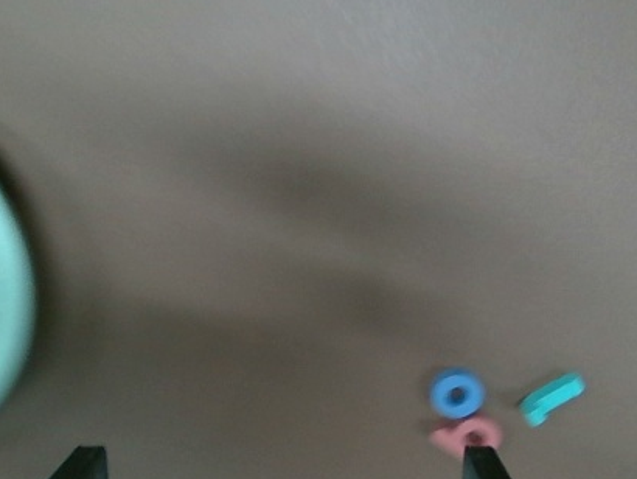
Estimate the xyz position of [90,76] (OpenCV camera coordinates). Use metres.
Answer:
(-0.105, -0.075, 0.277)

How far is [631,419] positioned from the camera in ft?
1.030

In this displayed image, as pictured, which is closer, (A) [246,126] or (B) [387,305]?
(A) [246,126]

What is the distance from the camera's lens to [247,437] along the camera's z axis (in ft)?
1.065

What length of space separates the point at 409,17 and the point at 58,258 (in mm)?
205

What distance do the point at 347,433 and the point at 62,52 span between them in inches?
9.27

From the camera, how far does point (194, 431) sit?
0.325 meters

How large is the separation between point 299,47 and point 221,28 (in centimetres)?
3.6

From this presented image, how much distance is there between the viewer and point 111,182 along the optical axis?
0.290 meters

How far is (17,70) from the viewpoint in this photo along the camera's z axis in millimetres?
277

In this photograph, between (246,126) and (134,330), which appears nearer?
(246,126)

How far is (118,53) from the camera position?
0.274 meters

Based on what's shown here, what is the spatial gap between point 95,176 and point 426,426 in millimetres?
211

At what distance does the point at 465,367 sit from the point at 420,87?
143 millimetres

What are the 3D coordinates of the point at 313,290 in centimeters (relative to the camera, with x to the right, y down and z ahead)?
(-0.3, 2.5, 30.1)

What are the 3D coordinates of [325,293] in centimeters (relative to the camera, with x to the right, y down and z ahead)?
(0.4, 2.7, 30.1)

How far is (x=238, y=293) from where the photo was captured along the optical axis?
0.303 meters

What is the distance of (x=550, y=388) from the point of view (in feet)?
1.002

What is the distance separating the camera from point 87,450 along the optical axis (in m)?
0.145

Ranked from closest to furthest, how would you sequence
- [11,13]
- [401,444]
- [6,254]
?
[11,13] < [6,254] < [401,444]

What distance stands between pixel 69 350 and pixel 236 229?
0.365 feet

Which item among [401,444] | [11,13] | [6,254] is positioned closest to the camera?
[11,13]

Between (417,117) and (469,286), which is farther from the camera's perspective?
(469,286)
